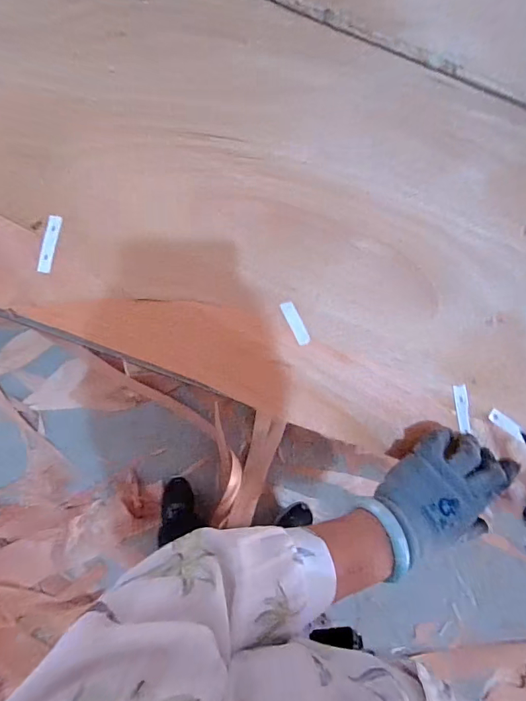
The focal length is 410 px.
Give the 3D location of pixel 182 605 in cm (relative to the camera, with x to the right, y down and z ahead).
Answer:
(-4.4, 14.0, 22.3)

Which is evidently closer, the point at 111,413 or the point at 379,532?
the point at 379,532

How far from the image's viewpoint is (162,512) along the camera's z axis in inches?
43.32

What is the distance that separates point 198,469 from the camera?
113.3 centimetres

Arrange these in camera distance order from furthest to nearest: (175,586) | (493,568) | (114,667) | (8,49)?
(493,568)
(8,49)
(175,586)
(114,667)

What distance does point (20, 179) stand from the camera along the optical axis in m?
0.46

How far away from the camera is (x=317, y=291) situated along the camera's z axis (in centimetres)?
43.6

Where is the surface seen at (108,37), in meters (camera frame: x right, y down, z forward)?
(-0.176, -0.356, 0.483)

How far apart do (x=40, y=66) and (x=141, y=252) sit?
24.5 centimetres

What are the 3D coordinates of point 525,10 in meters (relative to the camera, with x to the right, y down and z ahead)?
(0.323, -0.418, 0.519)

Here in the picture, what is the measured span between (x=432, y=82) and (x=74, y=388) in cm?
110.8

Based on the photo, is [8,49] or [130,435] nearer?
[8,49]

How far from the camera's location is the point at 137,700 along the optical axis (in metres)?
0.17

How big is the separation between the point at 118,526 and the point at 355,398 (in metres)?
0.94

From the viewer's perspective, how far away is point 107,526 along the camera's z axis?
111.0 centimetres

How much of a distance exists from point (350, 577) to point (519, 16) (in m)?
0.68

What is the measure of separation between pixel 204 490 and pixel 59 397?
0.50 metres

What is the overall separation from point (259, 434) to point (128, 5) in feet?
3.10

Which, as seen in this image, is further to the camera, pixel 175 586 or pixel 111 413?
pixel 111 413

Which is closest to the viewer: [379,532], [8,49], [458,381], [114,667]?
[114,667]

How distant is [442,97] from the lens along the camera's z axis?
18.32 inches

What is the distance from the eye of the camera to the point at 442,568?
3.764ft

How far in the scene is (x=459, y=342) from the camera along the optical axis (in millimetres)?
436
